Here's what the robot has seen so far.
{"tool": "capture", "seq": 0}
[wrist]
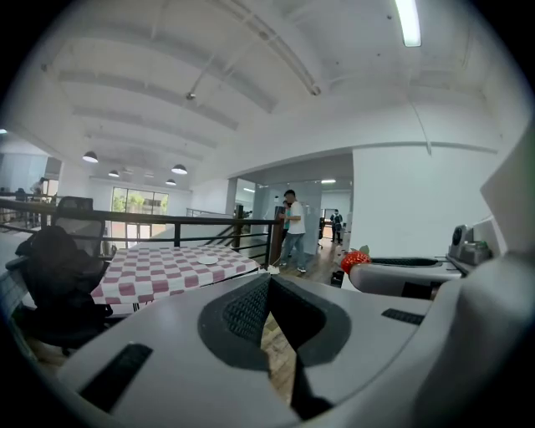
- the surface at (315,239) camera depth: 12.2 feet.
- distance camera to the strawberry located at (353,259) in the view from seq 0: 0.4 feet.
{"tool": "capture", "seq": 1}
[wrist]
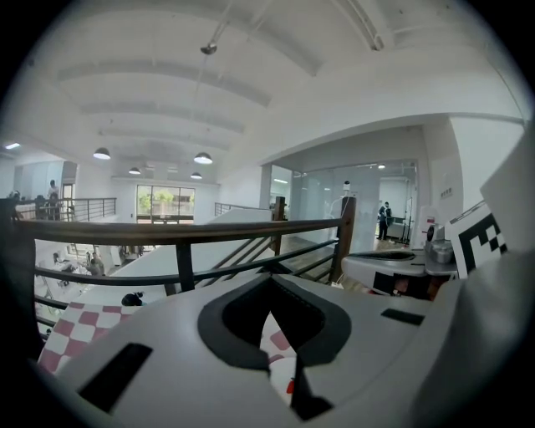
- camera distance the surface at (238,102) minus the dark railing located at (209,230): 6.8 feet.
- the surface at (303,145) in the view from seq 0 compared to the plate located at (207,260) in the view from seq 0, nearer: The plate located at (207,260) in the view from seq 0.
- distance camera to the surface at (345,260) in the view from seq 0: 0.4 feet.
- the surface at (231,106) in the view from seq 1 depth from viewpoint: 8.8 feet.
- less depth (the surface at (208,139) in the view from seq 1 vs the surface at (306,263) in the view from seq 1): The surface at (306,263) in the view from seq 1.
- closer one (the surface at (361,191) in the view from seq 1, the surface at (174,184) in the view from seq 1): The surface at (361,191) in the view from seq 1.
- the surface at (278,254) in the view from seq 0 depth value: 7.5 feet.
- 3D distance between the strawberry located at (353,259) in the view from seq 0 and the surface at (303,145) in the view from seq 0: 7.4 feet.
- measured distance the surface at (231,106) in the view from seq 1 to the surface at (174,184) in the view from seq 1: 14.0 feet.
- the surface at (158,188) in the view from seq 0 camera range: 16.5 feet.
